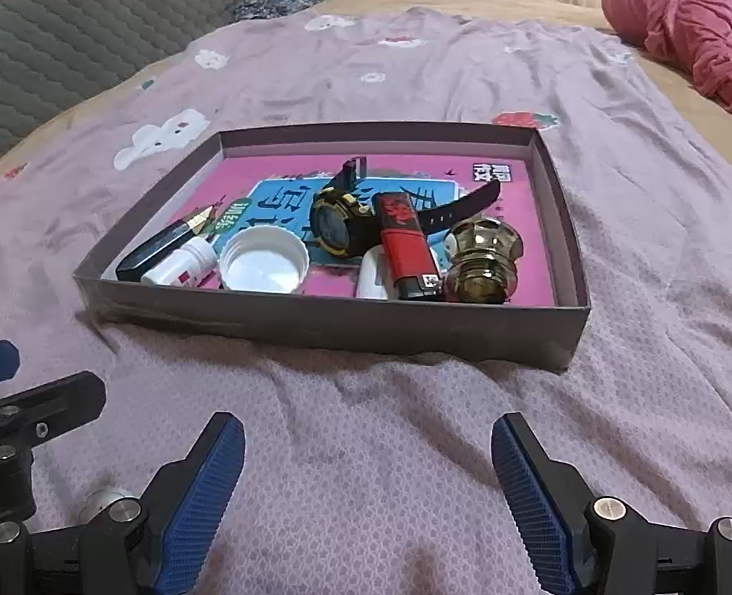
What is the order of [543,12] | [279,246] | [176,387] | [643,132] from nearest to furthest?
[176,387] → [279,246] → [643,132] → [543,12]

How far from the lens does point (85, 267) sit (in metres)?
0.256

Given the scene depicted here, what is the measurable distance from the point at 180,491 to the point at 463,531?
12.1 cm

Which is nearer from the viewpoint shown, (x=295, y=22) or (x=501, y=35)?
(x=501, y=35)

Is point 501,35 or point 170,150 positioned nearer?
point 170,150

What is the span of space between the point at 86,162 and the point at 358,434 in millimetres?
490

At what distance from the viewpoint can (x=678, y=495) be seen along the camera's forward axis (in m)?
0.143

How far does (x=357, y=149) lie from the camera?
15.25 inches

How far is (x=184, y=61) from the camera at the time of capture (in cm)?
69.3

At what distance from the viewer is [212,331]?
24.2cm

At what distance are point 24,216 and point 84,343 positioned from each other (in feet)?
0.885

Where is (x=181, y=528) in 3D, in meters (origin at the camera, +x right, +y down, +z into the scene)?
(-0.035, 0.043, 0.071)

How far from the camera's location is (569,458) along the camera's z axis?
0.170 meters

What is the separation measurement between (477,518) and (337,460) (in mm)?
66

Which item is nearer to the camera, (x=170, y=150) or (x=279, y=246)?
(x=279, y=246)

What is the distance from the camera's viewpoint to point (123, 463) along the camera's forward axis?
18.4 centimetres

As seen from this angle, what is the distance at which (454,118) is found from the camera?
1.464 ft

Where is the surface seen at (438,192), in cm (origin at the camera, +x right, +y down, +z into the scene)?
(5.4, -7.9, 32.6)

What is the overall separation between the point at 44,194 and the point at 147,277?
12.64 inches

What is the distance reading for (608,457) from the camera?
16.6cm

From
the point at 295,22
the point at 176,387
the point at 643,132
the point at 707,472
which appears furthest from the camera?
the point at 295,22

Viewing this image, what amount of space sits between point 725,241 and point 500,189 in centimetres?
18.9

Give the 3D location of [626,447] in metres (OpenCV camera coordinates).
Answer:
(0.115, 0.066, 0.165)
